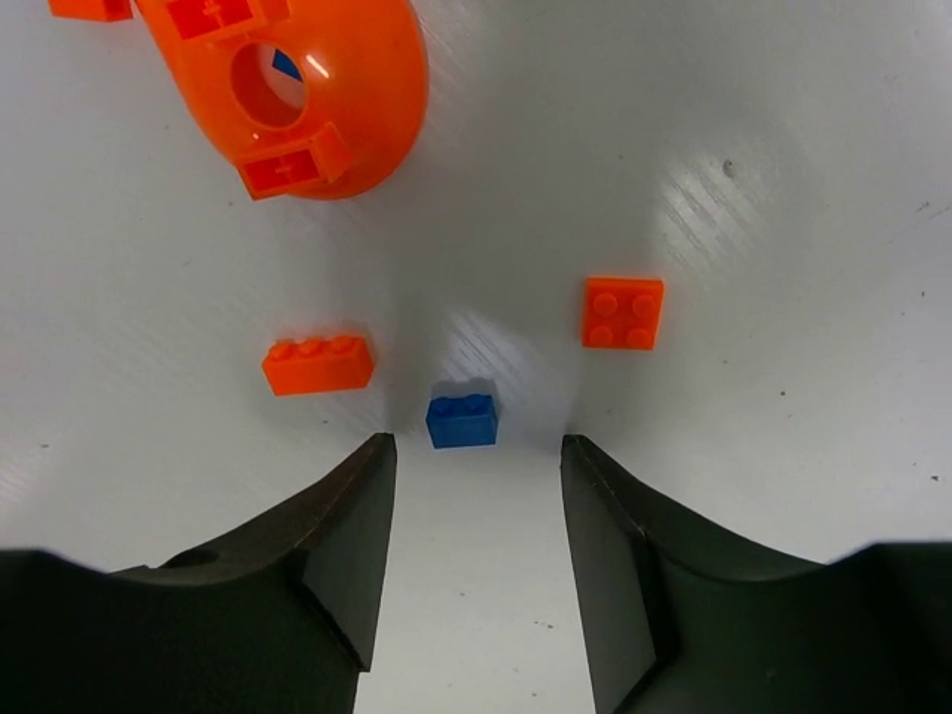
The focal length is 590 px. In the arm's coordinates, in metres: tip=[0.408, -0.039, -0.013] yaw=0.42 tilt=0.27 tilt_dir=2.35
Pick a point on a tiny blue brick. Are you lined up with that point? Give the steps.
Tiny blue brick: pixel (457, 423)
Going straight down, the gripper lands at: (475, 449)
Gap right in the image: about -0.004 m
Gap up in the image: about 0.010 m
Image right, in the arm's axes = (cos(yaw), sin(yaw)) = (cos(0.42), sin(0.42)) = (0.913, 0.408)
Image up, in the arm's axes = (-sin(yaw), cos(yaw)) = (-0.408, 0.913)
Move = gap right * image right + gap up * image up = -0.004 * (0.913, 0.408) + 0.010 * (-0.408, 0.913) = (-0.008, 0.007) m
Target = tip + move = (0.408, -0.039) + (-0.008, 0.007) = (0.400, -0.032) m
Distance to move = sqrt((-0.008)^2 + 0.007^2) = 0.011 m
Lined up (within 0.02 m)? 0.011 < 0.02, so yes
